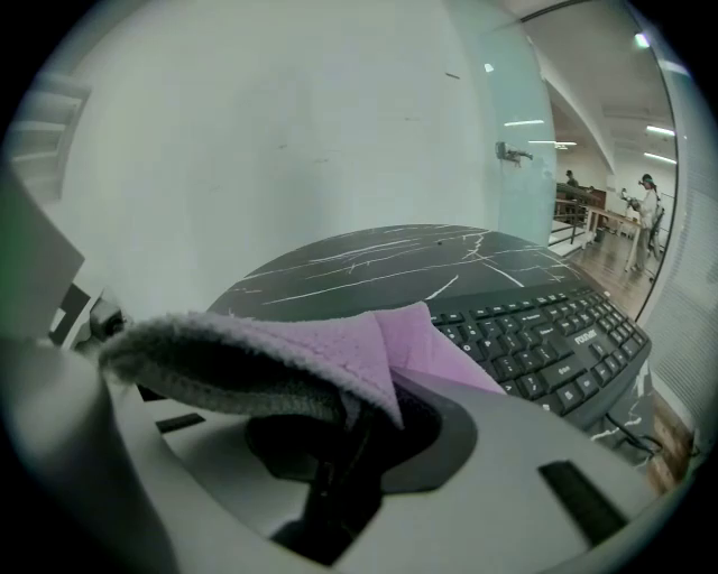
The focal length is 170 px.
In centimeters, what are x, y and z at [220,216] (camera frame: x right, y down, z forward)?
(-50.8, -24.2, 47.4)

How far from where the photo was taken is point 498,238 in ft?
1.279

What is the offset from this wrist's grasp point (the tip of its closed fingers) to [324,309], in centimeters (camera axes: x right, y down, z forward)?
(-4.6, -1.8, 12.1)

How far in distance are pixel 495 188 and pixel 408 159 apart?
1.469 feet

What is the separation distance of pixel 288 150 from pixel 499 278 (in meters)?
0.690

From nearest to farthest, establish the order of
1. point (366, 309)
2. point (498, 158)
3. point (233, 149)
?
point (366, 309)
point (233, 149)
point (498, 158)

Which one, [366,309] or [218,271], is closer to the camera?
[366,309]

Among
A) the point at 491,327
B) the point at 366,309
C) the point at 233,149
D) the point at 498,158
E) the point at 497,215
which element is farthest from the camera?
the point at 497,215

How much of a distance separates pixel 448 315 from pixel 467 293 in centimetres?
9.1

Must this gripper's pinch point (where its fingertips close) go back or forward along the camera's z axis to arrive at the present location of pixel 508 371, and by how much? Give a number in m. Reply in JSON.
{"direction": "back", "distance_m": 0.018}

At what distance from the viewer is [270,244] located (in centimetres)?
56.5

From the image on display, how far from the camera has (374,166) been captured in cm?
55.4

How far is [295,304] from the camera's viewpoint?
0.822ft

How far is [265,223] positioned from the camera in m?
0.533

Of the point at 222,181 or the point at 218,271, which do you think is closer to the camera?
the point at 222,181

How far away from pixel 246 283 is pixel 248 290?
6.2cm

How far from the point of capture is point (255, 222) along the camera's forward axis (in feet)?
1.708

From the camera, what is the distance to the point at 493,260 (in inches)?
11.11

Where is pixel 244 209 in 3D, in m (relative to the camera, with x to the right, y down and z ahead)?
(-0.417, -0.265, 0.492)

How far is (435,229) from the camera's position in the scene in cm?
52.0

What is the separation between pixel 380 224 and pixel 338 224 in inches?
6.63

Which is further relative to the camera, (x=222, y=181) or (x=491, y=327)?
(x=222, y=181)

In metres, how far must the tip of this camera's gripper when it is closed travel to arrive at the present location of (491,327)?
0.120

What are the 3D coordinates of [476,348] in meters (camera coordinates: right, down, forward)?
(0.086, 0.049, 0.111)

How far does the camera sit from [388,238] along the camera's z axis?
49.2 cm

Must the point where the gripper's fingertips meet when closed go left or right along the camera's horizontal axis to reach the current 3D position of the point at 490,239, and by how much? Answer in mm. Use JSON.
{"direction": "right", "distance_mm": 351}

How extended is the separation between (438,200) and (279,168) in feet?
2.092
